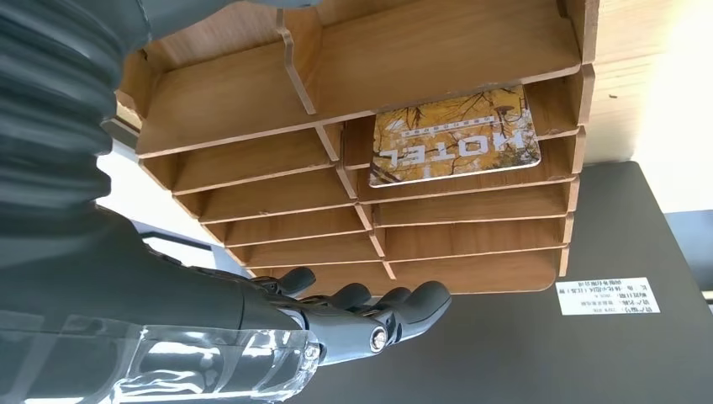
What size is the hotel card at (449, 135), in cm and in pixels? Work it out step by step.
Actual span ≈ 5.2 cm
Endpoints: (373, 146), (533, 125)
Span in pixels = √((533 − 373)² + (146 − 125)²) = 161 px
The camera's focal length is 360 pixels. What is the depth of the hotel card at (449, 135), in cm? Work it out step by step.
Depth = focal length × actual span ÷ span in pixels = 360 × 5.2 ÷ 161 = 11.6 cm
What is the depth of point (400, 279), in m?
0.230
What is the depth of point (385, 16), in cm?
15.2
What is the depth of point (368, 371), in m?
0.315
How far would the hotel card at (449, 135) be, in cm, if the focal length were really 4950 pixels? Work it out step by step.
Depth = focal length × actual span ÷ span in pixels = 4950 × 5.2 ÷ 161 = 159.9 cm
